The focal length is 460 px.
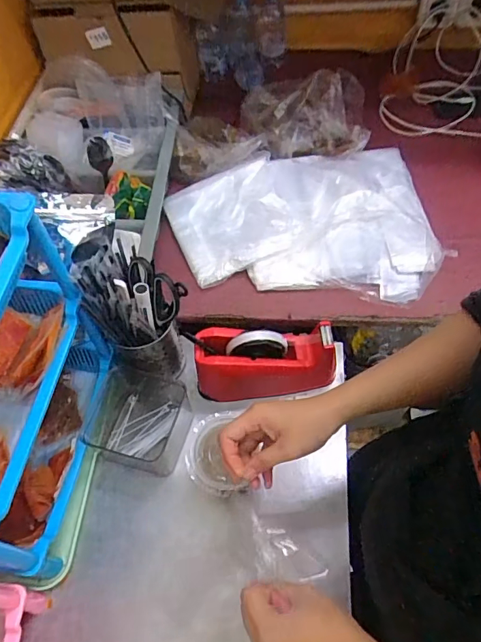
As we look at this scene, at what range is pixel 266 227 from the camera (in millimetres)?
791

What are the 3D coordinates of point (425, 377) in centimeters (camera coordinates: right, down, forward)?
(17.2, 5.2, 42.2)

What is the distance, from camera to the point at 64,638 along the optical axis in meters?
0.53

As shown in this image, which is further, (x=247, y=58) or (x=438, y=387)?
(x=247, y=58)

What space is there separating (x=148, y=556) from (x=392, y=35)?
146.6 centimetres

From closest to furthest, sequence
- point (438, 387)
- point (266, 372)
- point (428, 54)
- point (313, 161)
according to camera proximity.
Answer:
point (438, 387) → point (266, 372) → point (313, 161) → point (428, 54)

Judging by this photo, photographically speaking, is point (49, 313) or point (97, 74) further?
point (97, 74)

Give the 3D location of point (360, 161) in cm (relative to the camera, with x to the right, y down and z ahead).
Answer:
(22.9, -30.4, 88.9)

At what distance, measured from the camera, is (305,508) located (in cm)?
59.3

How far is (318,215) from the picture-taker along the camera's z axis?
0.79 meters

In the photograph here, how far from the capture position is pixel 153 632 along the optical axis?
534 mm

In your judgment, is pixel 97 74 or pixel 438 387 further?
pixel 97 74

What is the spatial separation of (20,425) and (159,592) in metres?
0.27

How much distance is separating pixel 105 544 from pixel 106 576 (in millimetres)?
38

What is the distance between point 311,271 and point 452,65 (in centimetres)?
77.0

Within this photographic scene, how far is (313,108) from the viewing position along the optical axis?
918 millimetres

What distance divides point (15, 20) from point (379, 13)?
937 mm

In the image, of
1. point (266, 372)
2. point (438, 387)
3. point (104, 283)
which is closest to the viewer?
point (438, 387)

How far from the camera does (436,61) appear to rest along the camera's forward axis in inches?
43.91

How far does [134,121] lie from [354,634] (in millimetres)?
853

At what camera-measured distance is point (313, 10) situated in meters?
1.21

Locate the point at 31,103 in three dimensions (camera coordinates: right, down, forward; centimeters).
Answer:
(-38.3, -39.7, 86.8)

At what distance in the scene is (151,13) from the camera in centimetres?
91.4
